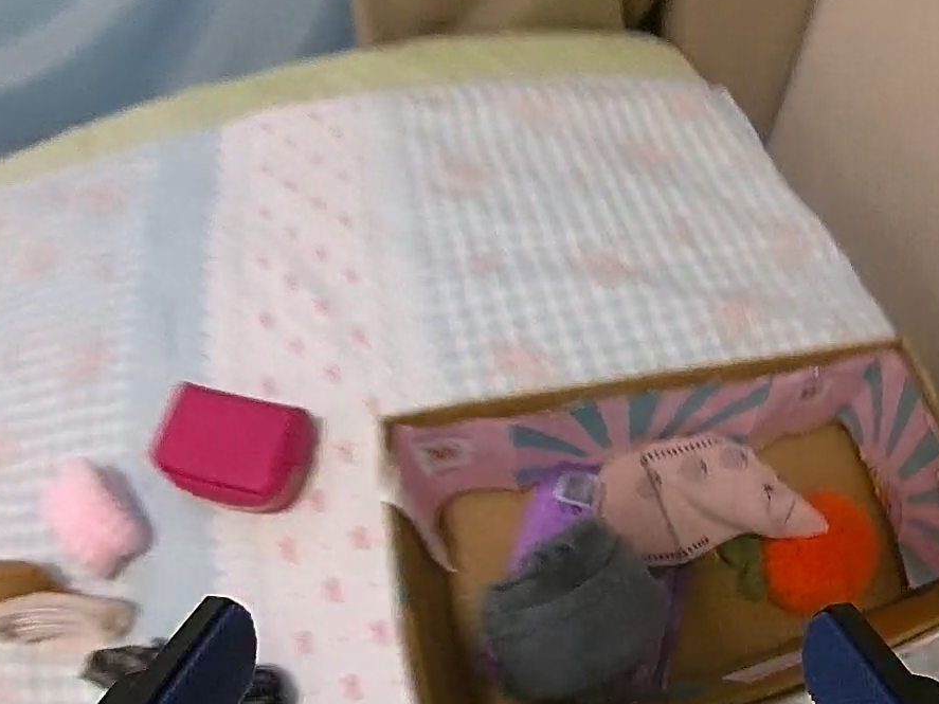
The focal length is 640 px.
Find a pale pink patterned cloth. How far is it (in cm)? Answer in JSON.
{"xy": [691, 493], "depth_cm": 36.4}
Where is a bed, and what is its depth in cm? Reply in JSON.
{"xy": [425, 218], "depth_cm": 53.7}
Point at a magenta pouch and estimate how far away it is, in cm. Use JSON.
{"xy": [236, 450], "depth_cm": 39.0}
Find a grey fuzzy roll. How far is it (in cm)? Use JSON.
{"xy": [574, 631], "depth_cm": 31.4}
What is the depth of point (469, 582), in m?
0.389
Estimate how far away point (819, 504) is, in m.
0.361
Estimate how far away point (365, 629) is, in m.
0.381
